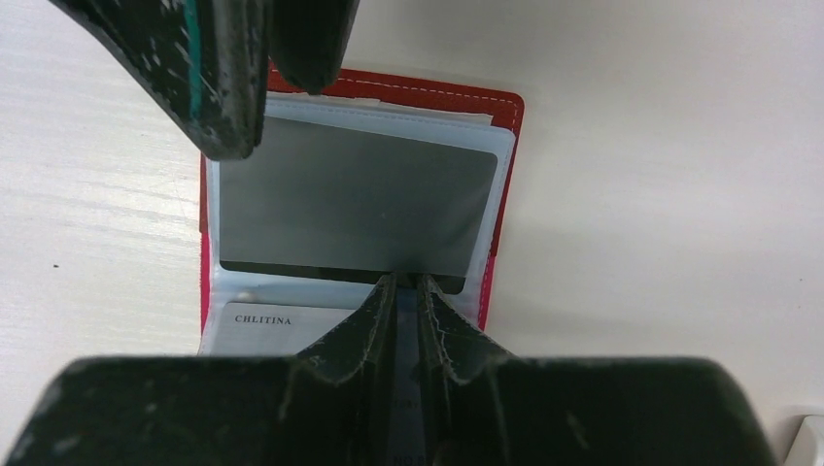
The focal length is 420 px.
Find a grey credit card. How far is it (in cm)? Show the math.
Pixel: (353, 204)
Endpoints: (220, 190), (482, 217)
Span in pixels = √((482 - 220)² + (217 - 190)²) = 263 px
True span ≈ 8.6 cm
Depth = focal length · true span / span in pixels = 420 · 8.6 / 263 = 13.7 cm
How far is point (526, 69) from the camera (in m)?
0.14
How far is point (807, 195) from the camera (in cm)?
16.9
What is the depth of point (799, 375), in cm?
18.9
